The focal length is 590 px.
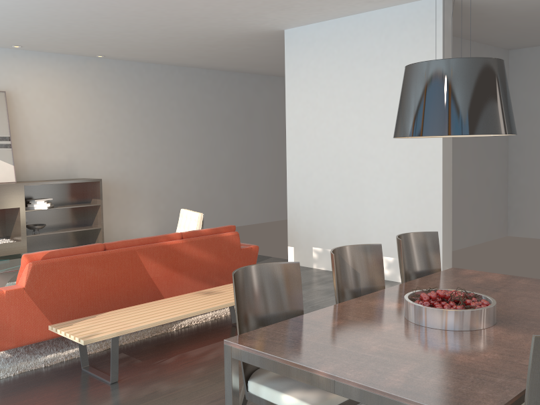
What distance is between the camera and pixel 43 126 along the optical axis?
358 inches

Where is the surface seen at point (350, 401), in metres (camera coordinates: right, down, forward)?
(0.36, 0.90, 2.72)

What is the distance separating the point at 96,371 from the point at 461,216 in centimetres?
652

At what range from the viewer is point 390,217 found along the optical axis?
22.9 ft

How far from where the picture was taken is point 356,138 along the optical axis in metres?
7.21

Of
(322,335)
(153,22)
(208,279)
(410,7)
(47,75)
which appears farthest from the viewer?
(47,75)

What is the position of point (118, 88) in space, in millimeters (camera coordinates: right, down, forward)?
(-2587, -1950, 10029)

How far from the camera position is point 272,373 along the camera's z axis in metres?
2.89

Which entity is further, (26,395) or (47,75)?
(47,75)

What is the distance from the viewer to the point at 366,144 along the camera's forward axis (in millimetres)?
7121

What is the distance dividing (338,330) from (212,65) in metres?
8.89

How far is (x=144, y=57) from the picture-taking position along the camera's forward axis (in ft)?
32.1

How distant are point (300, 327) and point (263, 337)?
0.75ft

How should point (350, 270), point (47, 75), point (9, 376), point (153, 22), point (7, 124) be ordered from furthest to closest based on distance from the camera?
1. point (47, 75)
2. point (7, 124)
3. point (153, 22)
4. point (9, 376)
5. point (350, 270)

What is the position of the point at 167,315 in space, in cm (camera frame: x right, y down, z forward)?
(-76, 83, 435)

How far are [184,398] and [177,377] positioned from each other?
0.36 meters

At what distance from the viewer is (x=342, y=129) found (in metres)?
7.35

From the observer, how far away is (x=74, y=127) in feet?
31.1

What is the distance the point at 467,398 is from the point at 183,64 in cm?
952

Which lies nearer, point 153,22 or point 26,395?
point 26,395

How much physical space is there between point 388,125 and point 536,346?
5.21m

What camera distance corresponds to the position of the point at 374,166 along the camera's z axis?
7.06 metres

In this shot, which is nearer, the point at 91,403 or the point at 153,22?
the point at 91,403
